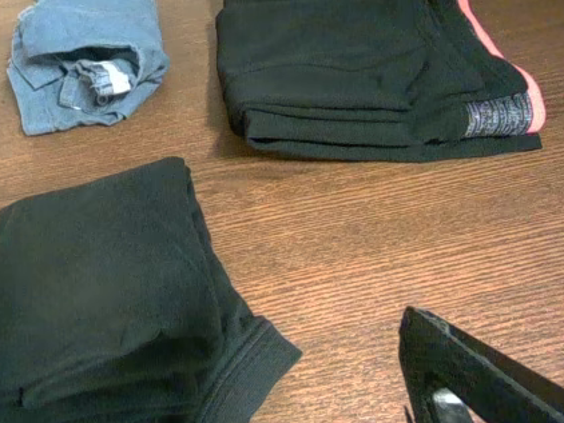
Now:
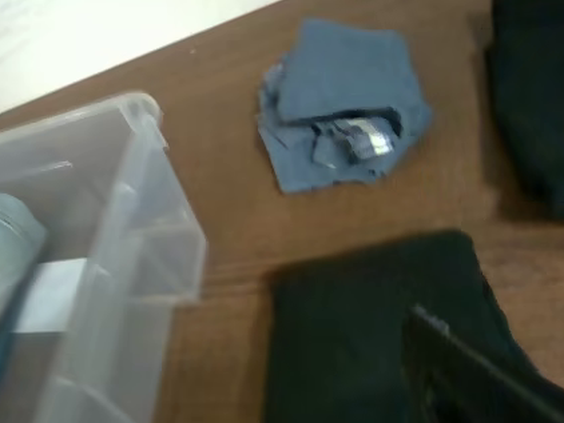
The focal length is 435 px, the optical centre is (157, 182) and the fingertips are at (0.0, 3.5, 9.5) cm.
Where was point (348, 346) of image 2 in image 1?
[61, 269]
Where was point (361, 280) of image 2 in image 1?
[85, 206]
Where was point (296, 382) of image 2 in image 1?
[1, 315]
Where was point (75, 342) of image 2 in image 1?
out of view
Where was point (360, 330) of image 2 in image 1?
[75, 252]
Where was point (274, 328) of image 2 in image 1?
out of view
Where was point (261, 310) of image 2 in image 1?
out of view
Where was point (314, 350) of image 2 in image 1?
[27, 279]
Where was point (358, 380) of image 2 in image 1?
[66, 301]
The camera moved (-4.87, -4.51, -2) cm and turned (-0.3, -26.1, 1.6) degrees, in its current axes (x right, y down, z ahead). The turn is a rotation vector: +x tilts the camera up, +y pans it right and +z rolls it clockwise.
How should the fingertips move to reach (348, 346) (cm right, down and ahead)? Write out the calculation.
In image 1: (61, 269)
Lens distortion: small
Corrected for the turn = (61, 269) rotated by (0.3, 26.1, -1.6) degrees = (265, 267)
Shift in x = 265 - 348 = -83 px
Pixels from centre = 265 - 157 = 108 px
Depth = (focal length * move right - pixels from centre * move ahead) / shift = (435 * (-4.87) - 108 * (-2)) / (-83) = (-2118.45 - (-216)) / (-83) = -1902.45 / (-83) = 22.9 cm
Right of the camera = (x - centre x) * depth / focal length = (348 - 157) * 22.9 / 435 = 10.1 cm
Down from the camera = (y - centre y) * depth / focal length = (346 - 182) * 22.9 / 435 = 8.6 cm
Offset = (right, down, depth) - fingertips = (10.1, 8.6, 22.9) - (0.0, 3.5, 9.5) = (10.1, 5.1, 13.4) cm
Between the fingers? no
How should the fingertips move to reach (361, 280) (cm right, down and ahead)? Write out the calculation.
In image 1: (85, 206)
Lens distortion: small
Corrected for the turn = (85, 206) rotated by (0.3, 26.1, -1.6) degrees = (288, 204)
Shift in y = 204 - 280 = -76 px
Pixels from centre = 204 - 182 = 22 px
Depth = (focal length * move down - pixels from centre * move ahead) / shift = (435 * (-4.51) - 22 * (-2)) / (-76) = (-1961.85 - (-44)) / (-76) = -1917.85 / (-76) = 25.2 cm
Right of the camera = (x - centre x) * depth / focal length = (361 - 157) * 25.2 / 435 = 11.8 cm
Down from the camera = (y - centre y) * depth / focal length = (280 - 182) * 25.2 / 435 = 5.7 cm
Offset = (right, down, depth) - fingertips = (11.8, 5.7, 25.2) - (0.0, 3.5, 9.5) = (11.8, 2.2, 15.7) cm
Between the fingers? no
